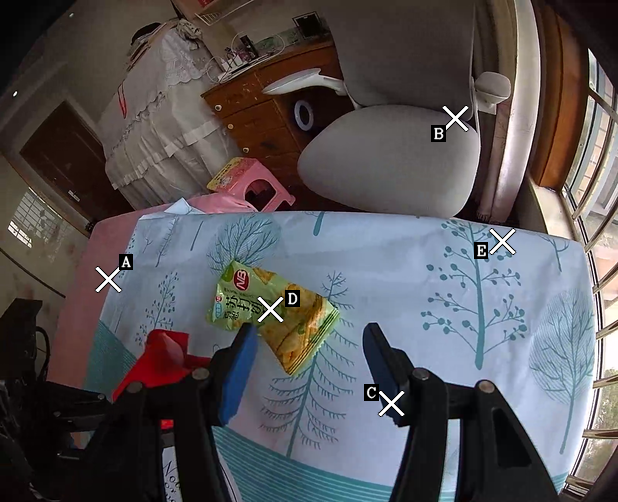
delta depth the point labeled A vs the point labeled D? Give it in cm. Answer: 50.2
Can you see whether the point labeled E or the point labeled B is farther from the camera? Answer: point labeled B
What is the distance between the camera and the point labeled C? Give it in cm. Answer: 7.2
